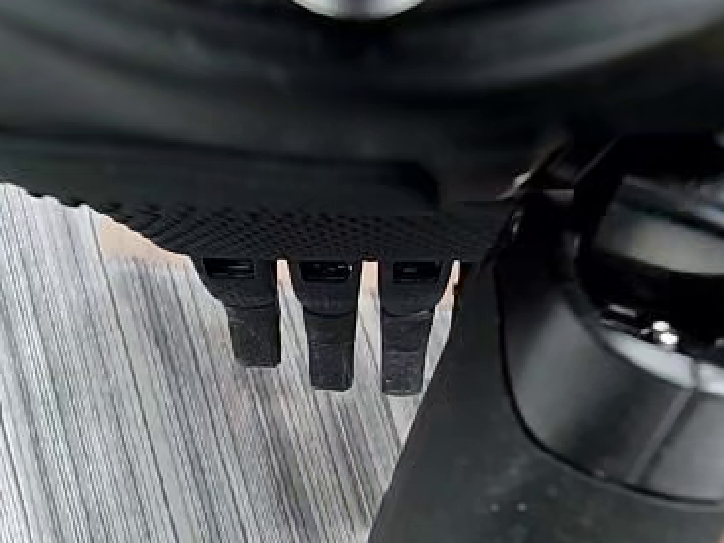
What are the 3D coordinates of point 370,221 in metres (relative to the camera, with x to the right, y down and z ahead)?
(0.001, -0.007, 0.086)

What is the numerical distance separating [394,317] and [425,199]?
0.270ft

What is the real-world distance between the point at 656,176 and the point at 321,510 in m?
0.60

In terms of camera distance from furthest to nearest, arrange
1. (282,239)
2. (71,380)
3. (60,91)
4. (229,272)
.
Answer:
(71,380) → (229,272) → (282,239) → (60,91)

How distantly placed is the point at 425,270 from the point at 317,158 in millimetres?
55

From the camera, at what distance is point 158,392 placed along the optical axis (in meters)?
0.59

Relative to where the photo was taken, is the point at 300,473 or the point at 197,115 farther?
the point at 300,473

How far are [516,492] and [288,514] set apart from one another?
22.59 inches

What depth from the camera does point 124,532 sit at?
1.782ft

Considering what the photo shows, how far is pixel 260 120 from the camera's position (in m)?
0.06

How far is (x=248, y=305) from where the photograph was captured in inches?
5.87

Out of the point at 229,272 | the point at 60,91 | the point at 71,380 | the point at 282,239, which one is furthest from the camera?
the point at 71,380

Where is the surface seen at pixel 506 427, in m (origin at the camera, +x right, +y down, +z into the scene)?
(0.016, 0.018, 0.066)

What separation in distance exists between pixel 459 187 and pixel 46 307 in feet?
2.02

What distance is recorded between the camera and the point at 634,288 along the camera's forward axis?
0.216 ft

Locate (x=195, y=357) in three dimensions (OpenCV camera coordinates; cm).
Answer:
(-17.2, 8.8, 61.4)

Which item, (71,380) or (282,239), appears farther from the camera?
(71,380)

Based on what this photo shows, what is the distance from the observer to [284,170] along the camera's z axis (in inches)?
2.59

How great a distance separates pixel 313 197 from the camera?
71mm

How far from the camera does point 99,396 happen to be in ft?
1.90

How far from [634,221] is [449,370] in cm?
2.7

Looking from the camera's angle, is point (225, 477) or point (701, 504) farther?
point (225, 477)

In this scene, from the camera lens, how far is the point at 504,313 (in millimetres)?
68
